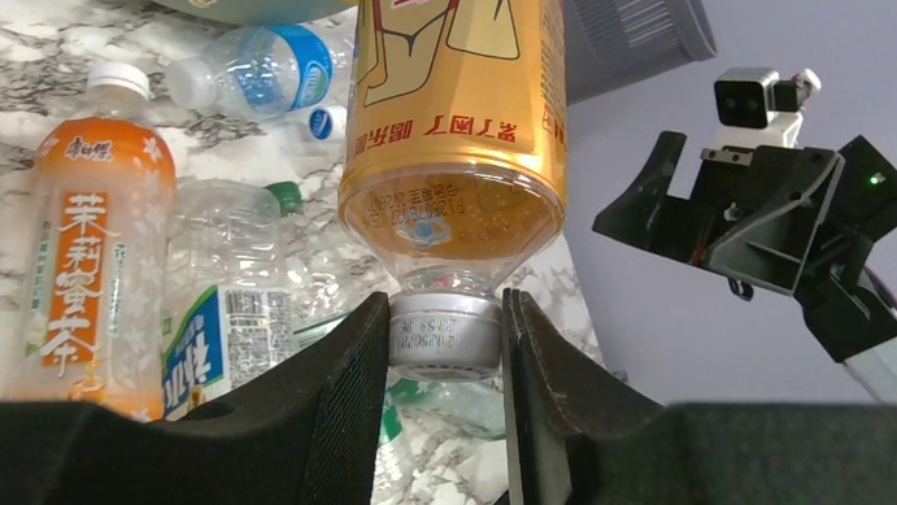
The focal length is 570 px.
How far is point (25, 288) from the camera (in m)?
0.256
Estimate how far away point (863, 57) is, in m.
0.734
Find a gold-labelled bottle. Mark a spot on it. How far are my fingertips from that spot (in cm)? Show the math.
Where the fingertips would meet: pixel (444, 302), depth ≈ 14.9 cm
Gold-labelled bottle: pixel (456, 82), depth ≈ 14.0 cm
Ahead = object depth - fingertip depth = 14.0 - 14.9 = -0.9 cm
Right of the fingertips ≈ 0.3 cm
Down from the fingertips ≈ -5.6 cm
Distance = sqrt(ahead^2 + right^2 + down^2) = sqrt((-0.9)^2 + 0.3^2 + (-5.6)^2) = 5.7 cm
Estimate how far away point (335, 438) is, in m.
0.085
